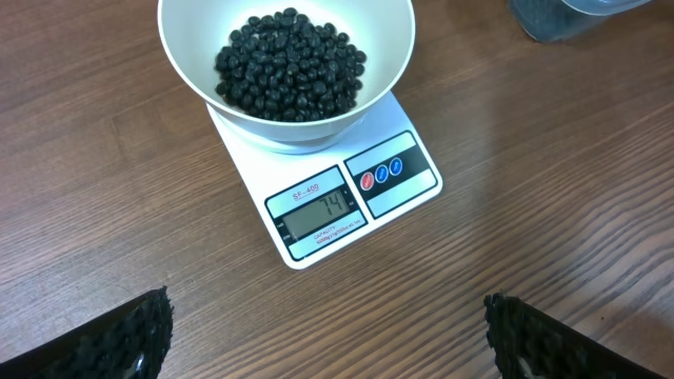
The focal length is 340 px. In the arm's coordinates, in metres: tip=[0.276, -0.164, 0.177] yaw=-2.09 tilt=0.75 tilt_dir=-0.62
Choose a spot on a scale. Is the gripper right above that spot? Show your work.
Scale: pixel (335, 184)
Spot straight below the gripper: (314, 299)
Offset right in the image ~ 0.014 m
Offset up in the image ~ 0.090 m
Image right, in the arm's axes = (cos(yaw), sin(yaw)) = (cos(-2.09), sin(-2.09)) = (-0.496, -0.868)
Image up, in the arm's axes = (-sin(yaw), cos(yaw)) = (0.868, -0.496)
Move = offset right * image right + offset up * image up = 0.014 * (-0.496, -0.868) + 0.090 * (0.868, -0.496) = (0.071, -0.057) m
New position = tip + move = (0.276, -0.164) + (0.071, -0.057) = (0.347, -0.221) m
Length of the move = sqrt(0.071**2 + (-0.057)**2) = 0.091 m
Lined up (within 0.02 m)? 0.091 >= 0.02, so no
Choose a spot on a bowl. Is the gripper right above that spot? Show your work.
Bowl: pixel (197, 21)
Spot straight below the gripper: (314, 299)
Offset right in the image ~ -0.095 m
Offset up in the image ~ 0.194 m
Image right, in the arm's axes = (cos(yaw), sin(yaw)) = (cos(-2.09), sin(-2.09)) = (-0.496, -0.868)
Image up, in the arm's axes = (-sin(yaw), cos(yaw)) = (0.868, -0.496)
Move = offset right * image right + offset up * image up = -0.095 * (-0.496, -0.868) + 0.194 * (0.868, -0.496) = (0.216, -0.014) m
New position = tip + move = (0.276, -0.164) + (0.216, -0.014) = (0.492, -0.178) m
Length of the move = sqrt(0.216**2 + (-0.014)**2) = 0.216 m
Lined up (within 0.02 m)? 0.216 >= 0.02, so no
